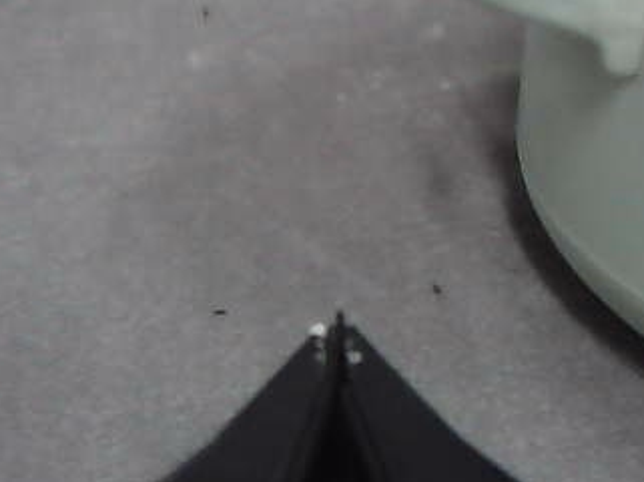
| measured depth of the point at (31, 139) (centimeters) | 41 |
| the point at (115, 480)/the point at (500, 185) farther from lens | point at (500, 185) |
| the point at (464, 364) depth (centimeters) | 28 |
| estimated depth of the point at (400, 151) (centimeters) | 37 |
